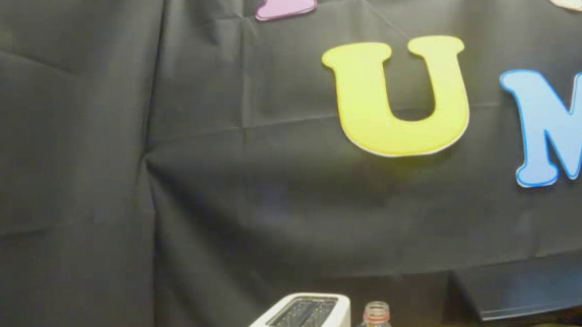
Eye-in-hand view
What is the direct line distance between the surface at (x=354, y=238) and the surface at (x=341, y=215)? Close to 6.6 centimeters.
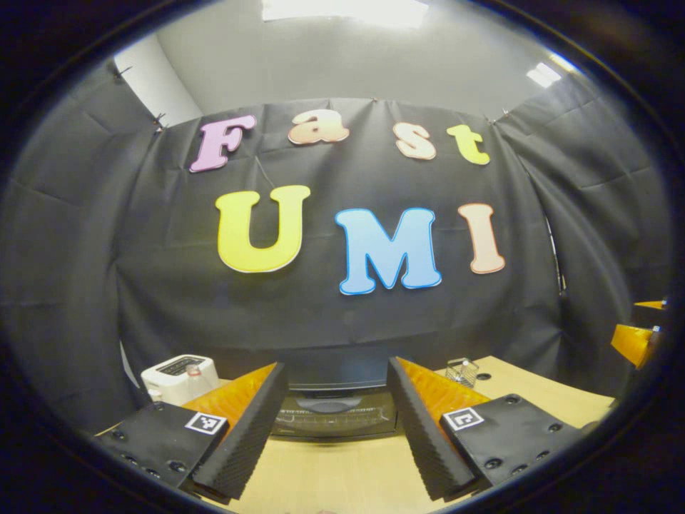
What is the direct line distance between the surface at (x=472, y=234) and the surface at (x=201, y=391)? Close to 100.9 centimeters.
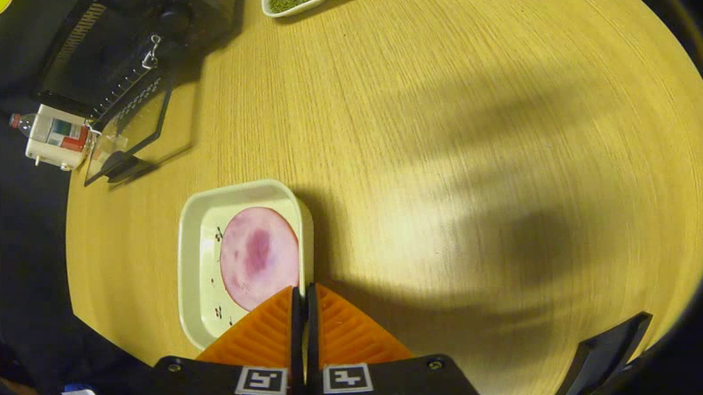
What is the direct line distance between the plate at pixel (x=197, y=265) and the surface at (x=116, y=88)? Close to 29.4 centimeters.
